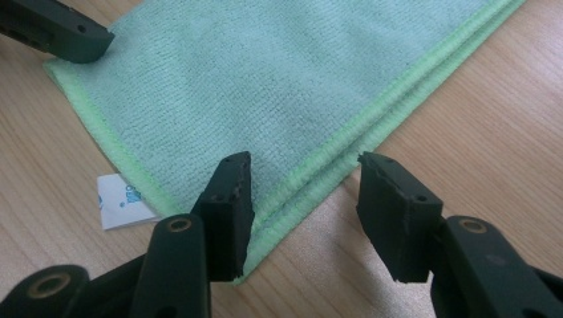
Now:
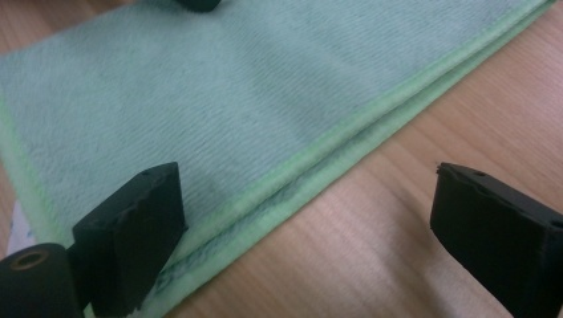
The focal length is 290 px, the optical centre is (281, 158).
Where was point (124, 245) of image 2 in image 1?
on the gripper
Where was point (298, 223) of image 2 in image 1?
hidden
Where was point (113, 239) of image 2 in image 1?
on the gripper
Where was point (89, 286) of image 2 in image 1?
on the gripper
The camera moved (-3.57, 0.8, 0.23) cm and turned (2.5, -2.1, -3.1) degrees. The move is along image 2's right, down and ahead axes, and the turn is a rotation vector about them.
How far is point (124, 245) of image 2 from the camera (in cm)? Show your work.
Same point in image 1: it moves with the camera, so can't triangulate
Estimated depth ~ 6.0 cm
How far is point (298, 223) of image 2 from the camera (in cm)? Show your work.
Same point in image 1: hidden, so can't triangulate
Estimated depth ~ 10.5 cm
